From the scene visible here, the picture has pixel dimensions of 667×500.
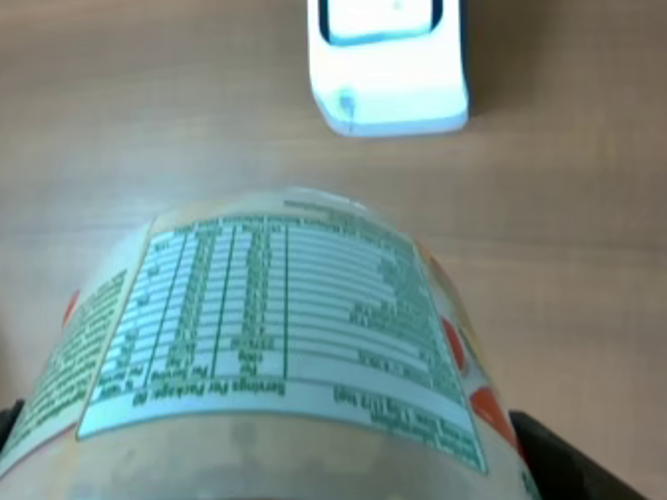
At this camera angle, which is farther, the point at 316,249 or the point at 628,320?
the point at 628,320

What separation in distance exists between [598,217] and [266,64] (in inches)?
9.73

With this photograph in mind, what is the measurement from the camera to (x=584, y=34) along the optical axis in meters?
0.394

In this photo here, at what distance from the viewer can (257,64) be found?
0.469 metres

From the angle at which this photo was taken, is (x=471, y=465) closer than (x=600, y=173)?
Yes

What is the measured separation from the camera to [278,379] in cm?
6.9

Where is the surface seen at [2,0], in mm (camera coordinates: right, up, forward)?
(-329, 248, 593)

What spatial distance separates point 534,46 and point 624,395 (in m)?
0.207

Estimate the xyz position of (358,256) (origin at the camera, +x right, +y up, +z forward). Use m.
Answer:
(0.003, -0.001, 0.091)

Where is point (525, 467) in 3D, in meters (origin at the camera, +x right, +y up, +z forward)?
(0.022, -0.026, 0.081)

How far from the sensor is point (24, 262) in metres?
0.503

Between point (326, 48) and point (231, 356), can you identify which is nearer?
point (231, 356)

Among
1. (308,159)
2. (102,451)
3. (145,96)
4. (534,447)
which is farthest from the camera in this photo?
(145,96)

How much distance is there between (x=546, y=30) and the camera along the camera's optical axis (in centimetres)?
40.2

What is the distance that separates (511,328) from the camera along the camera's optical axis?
371 mm

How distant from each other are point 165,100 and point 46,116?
0.126 metres

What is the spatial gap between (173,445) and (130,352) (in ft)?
0.055

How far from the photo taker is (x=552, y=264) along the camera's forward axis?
371mm

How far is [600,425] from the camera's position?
1.137ft

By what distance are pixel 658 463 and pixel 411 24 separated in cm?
25.5

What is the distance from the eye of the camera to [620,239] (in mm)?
363

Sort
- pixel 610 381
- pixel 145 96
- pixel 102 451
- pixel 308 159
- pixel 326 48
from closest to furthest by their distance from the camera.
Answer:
pixel 102 451
pixel 610 381
pixel 326 48
pixel 308 159
pixel 145 96

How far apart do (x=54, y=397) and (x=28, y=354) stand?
0.458 meters
